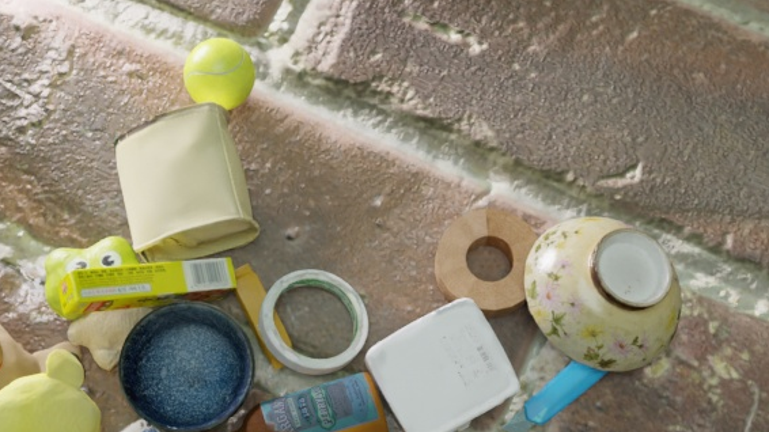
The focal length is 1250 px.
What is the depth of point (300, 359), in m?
1.077
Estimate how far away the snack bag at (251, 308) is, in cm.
110.0
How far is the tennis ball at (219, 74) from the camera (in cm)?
113.7
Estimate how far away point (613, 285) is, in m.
1.030
